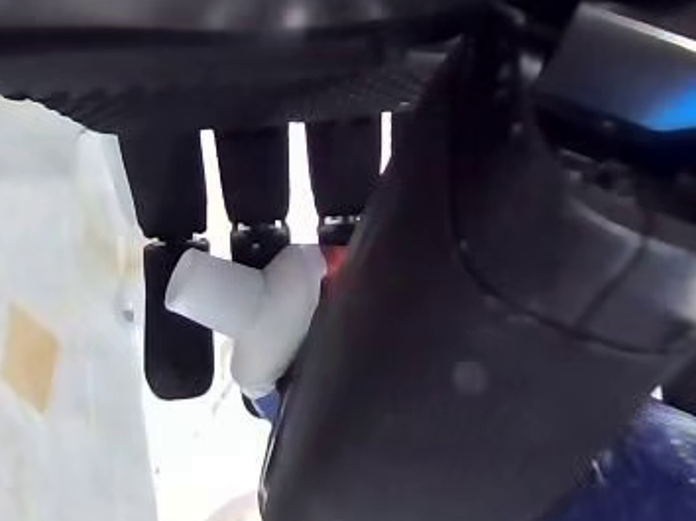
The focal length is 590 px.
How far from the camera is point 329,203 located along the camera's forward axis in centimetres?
14.2

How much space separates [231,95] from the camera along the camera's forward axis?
0.282 feet

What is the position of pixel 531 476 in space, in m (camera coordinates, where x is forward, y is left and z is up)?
(0.072, -0.021, -0.025)

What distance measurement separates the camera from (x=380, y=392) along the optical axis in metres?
0.070

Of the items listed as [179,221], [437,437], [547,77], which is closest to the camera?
[547,77]

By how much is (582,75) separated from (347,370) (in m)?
0.041

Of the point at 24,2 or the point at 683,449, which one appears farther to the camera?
the point at 683,449

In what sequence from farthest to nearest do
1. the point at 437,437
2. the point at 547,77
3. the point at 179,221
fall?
1. the point at 179,221
2. the point at 437,437
3. the point at 547,77

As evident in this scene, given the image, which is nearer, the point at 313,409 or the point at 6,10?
the point at 6,10

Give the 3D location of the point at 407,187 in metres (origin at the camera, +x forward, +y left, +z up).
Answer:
(0.061, -0.006, 0.008)

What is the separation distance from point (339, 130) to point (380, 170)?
14 mm

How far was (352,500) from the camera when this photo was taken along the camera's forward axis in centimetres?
8.2

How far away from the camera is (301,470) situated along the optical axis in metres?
0.085

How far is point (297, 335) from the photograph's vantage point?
0.113 meters

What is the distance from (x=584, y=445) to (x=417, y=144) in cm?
3.8

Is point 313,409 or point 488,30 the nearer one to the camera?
point 488,30

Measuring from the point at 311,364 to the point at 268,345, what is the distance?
3.6 centimetres

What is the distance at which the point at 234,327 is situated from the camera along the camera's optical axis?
0.118m

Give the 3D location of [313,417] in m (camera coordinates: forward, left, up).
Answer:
(0.080, 0.005, -0.021)

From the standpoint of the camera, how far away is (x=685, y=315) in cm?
5.5

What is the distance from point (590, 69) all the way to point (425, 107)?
1.6 cm

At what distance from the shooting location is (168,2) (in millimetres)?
53

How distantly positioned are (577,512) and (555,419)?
1.06 inches
